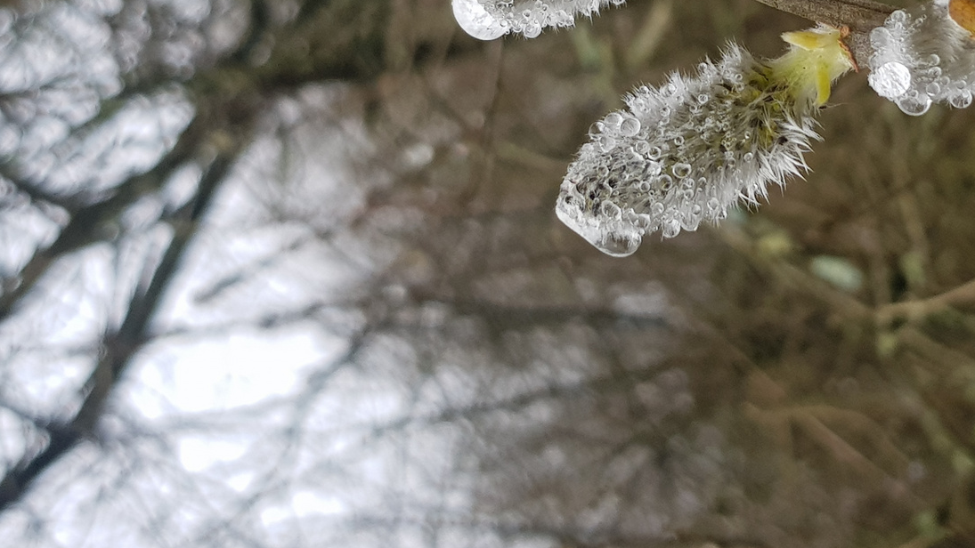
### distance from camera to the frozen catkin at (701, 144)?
The camera sees the frozen catkin at (701, 144) at a depth of 3.3 in.

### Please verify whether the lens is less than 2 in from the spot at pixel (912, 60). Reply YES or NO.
NO

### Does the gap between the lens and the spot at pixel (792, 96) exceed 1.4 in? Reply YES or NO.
YES

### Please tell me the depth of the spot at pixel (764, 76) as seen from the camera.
The z-distance from the camera to the spot at pixel (764, 76) is 3.5 in.

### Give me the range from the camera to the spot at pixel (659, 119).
The z-distance from the camera to the spot at pixel (659, 119) is 3.3 in.

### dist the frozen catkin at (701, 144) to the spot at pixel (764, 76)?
The vector from the frozen catkin at (701, 144) to the spot at pixel (764, 76) has a length of 0.4 in.

